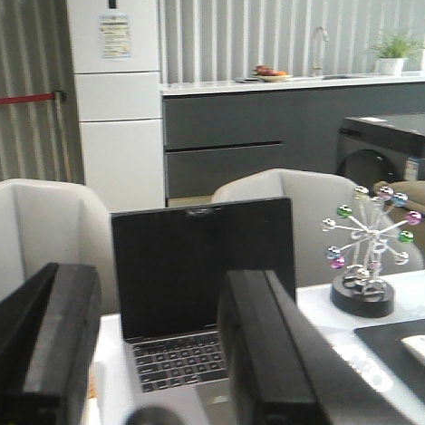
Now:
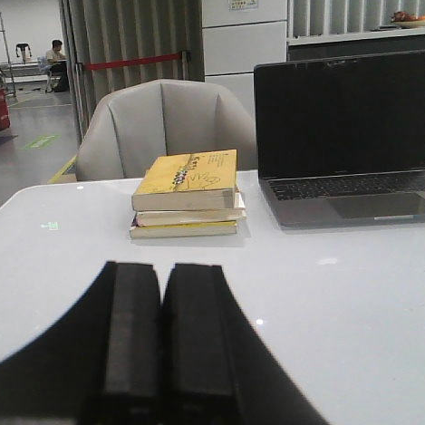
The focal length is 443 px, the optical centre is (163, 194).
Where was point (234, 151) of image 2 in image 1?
hidden
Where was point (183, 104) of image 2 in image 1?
[41, 212]
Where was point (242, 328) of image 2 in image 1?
on the gripper
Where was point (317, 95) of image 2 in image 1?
[182, 246]
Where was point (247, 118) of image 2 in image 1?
hidden
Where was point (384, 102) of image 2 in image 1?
[250, 251]
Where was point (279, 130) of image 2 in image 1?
[143, 286]
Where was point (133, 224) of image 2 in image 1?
out of view
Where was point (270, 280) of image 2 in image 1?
out of view
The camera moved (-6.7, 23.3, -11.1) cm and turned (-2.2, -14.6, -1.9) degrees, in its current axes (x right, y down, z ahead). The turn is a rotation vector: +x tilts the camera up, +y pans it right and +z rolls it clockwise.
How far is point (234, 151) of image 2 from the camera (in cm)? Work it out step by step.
In image 1: hidden, so can't triangulate
Depth by eye ≈ 78.2 cm
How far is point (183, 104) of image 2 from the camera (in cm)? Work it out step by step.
In image 1: (41, 212)
Lens distortion: small
Corrected for the turn = (41, 212) rotated by (2.2, 14.6, 1.9) degrees = (157, 192)
Shift in y = 192 − 104 = 88 px
Pixels from centre = 192 − 194 = -2 px
Depth = (focal length × move down − pixels from centre × move ahead) / shift = (443 × 23.3 − (-2) × (-11.1)) / 88 = (10321.9 − 22.2) / 88 = 10299.7 / 88 = 117.0 cm
